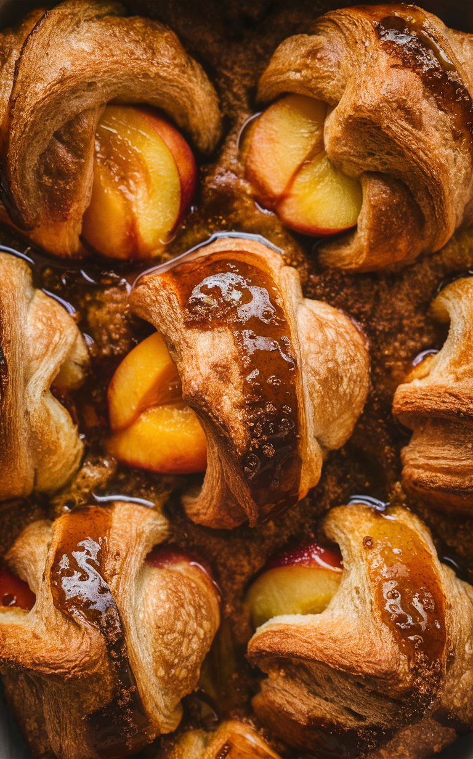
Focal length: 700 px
Tell me how wide the peach slice located at column 137, row 183 is.
About 1.3 inches.
how long is the thing, the golden brown pastry located at column 255, row 375
About 3.2 inches.
Distance of the peach slice located at column 137, row 183 from the lens?
About 8.9 inches.
